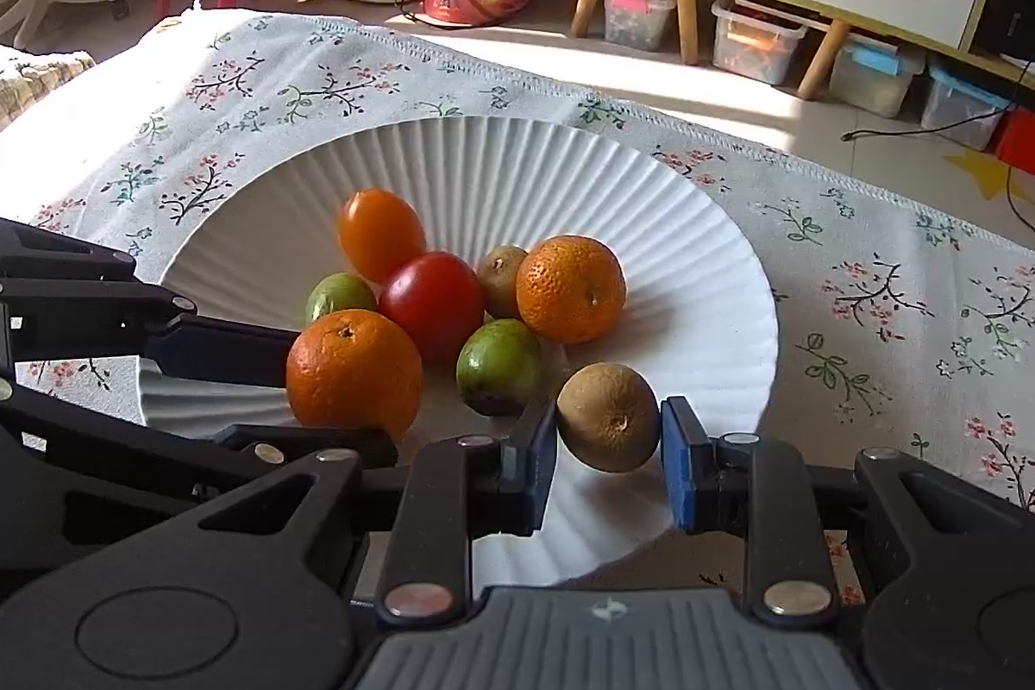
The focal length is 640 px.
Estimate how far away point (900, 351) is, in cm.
25.7
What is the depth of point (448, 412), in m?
0.205
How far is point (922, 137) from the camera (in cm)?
106.8
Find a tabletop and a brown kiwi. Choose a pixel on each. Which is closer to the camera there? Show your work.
Tabletop: pixel (956, 298), depth ≈ 28.7 cm
Brown kiwi: pixel (609, 416), depth ≈ 13.4 cm
Depths: 13.4 < 28.7
Closer to the camera: brown kiwi
